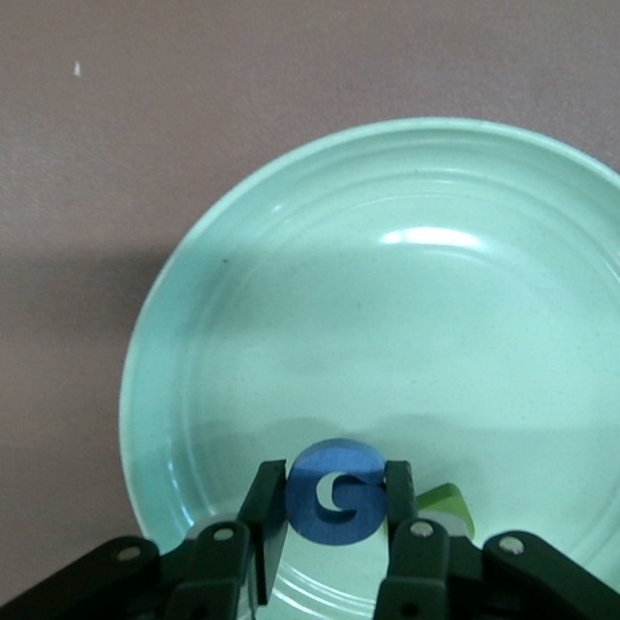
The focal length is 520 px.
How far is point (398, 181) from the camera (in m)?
0.169
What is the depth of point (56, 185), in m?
0.176
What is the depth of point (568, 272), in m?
0.176
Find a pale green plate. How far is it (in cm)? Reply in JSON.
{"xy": [443, 292], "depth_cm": 17.8}
